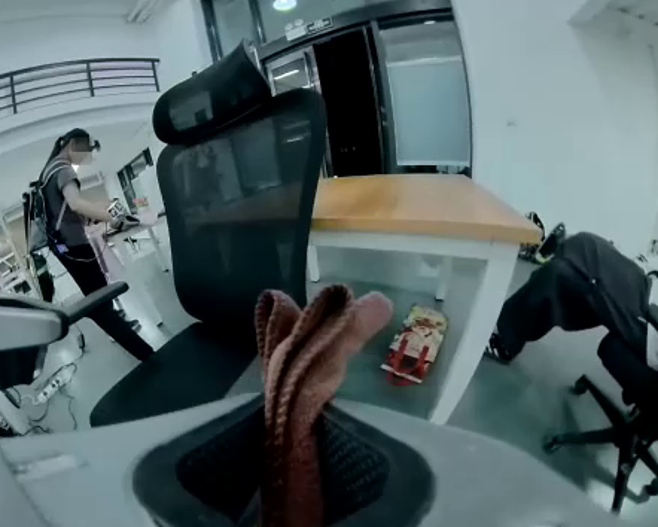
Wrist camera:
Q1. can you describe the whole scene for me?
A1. it's a bright indoor room with white walls, a black mesh office chair and a white-legged table with a wooden top, and a folded reddish-brown cloth stands up close to the camera. on the left someone with a backpack and something strapped to their head is standing by a desk, and on the right a person in dark clothes is partly in view near a wheeled chair base. there's a doorway with glass panels at the back and a railing up on the left.

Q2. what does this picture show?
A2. a reddish-brown folded cloth up close in front of a black office chair and a wooden-topped table, with two people in the room.

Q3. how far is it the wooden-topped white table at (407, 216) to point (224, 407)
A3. 389 millimeters

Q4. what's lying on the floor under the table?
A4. a colorful bag with red handles

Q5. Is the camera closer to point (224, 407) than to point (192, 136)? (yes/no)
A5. Yes

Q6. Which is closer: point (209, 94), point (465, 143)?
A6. Point (209, 94)

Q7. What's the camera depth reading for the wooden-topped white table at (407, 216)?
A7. 391 millimeters

